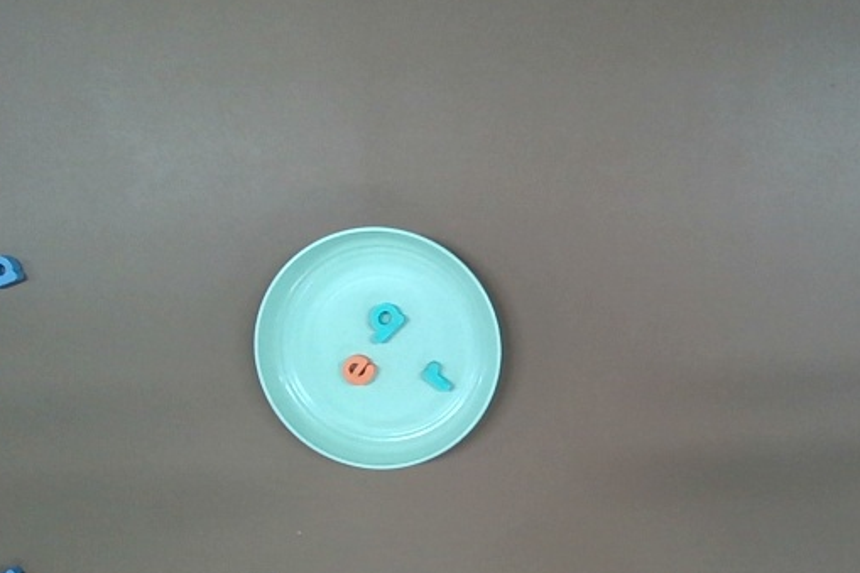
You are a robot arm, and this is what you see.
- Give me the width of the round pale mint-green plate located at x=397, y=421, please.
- 7.8 inches
